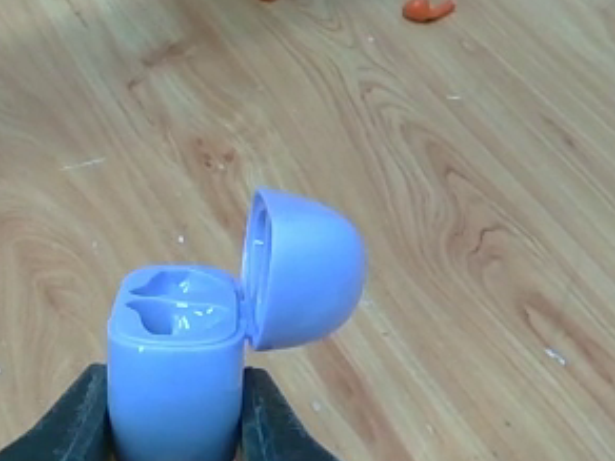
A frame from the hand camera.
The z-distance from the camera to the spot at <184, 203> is 391 mm.
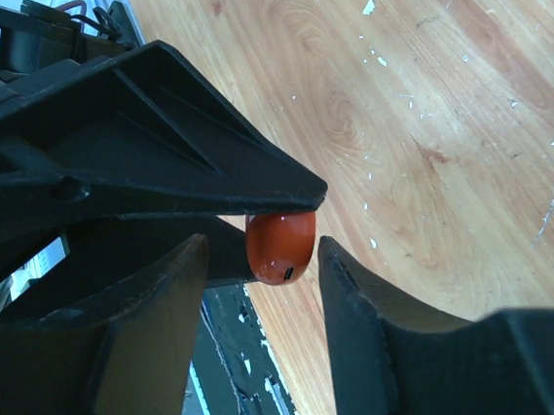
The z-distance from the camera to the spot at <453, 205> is 229 mm.
